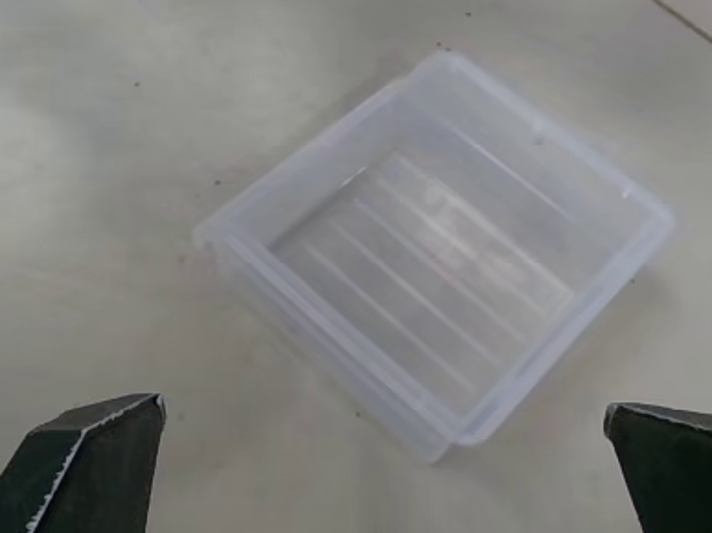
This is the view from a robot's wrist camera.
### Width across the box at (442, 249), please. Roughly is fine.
0.11 meters

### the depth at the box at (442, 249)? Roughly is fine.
0.25 meters

